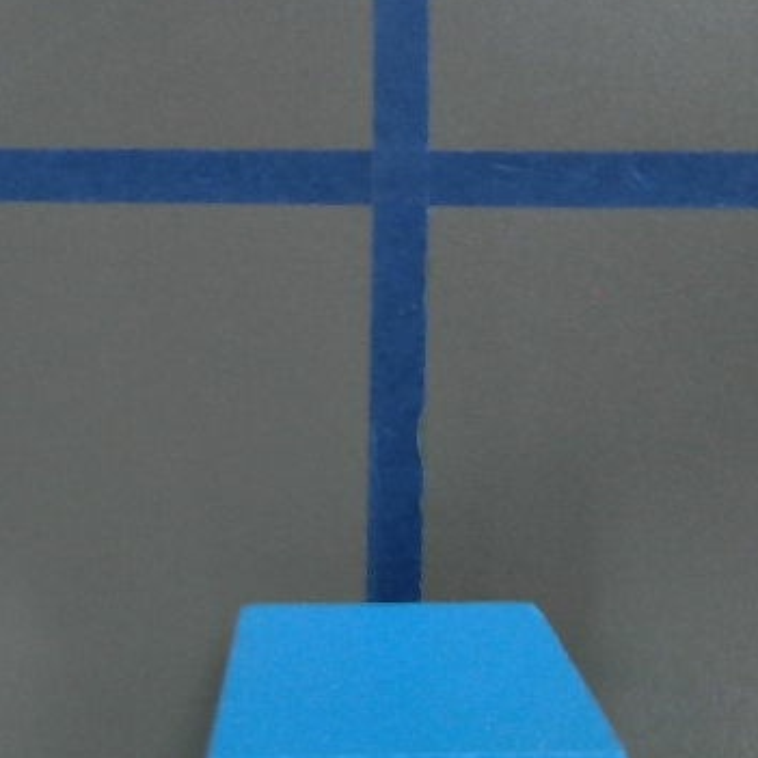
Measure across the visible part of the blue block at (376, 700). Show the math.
Actual span ≈ 4.5 cm
Edges: (221, 700), (594, 700)
Apparent span = 594 - 221 = 373 px
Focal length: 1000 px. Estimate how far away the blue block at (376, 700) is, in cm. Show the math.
Depth = focal length * actual span / apparent span = 1000 * 4.5 / 373 = 12.1 cm
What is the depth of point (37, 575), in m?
0.19
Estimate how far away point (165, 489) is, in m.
0.18
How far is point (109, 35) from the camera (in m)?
0.19
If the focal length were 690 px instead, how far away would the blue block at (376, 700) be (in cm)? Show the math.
Depth = focal length * actual span / apparent span = 690 * 4.5 / 373 = 8.3 cm
